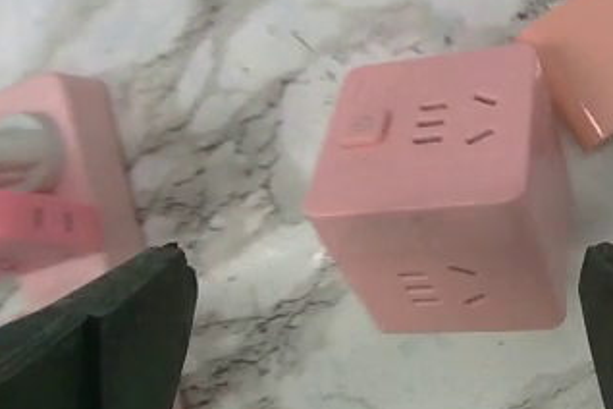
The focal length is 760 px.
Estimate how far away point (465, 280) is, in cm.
20.2
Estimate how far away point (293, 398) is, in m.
0.287
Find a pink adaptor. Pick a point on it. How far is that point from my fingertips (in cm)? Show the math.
Where the fingertips would meet: at (386, 264), depth ≈ 14.9 cm
Pink adaptor: at (440, 190), depth ≈ 18.6 cm
Ahead = object depth − fingertip depth = 18.6 − 14.9 = 3.7 cm
Right of the fingertips ≈ 1.2 cm
Down from the fingertips ≈ -1.3 cm
Total distance = √(ahead² + right² + down²) = √(3.7² + 1.2² + (-1.3)²) = 4.1 cm
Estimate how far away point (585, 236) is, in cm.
25.2
